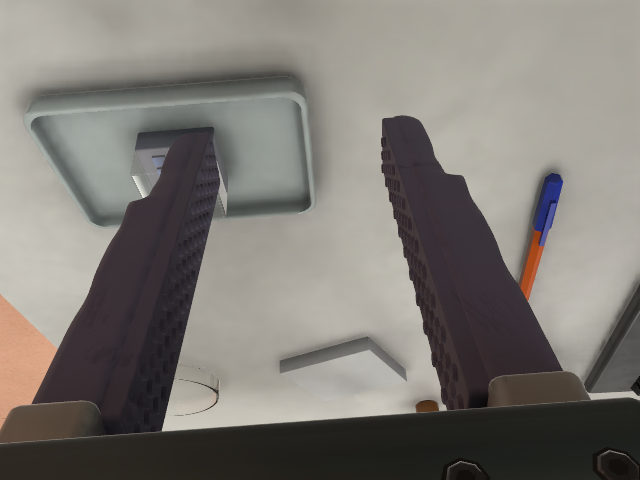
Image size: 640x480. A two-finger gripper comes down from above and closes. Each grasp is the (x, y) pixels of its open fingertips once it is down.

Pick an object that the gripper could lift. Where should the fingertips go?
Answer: [[155, 72], [207, 223]]

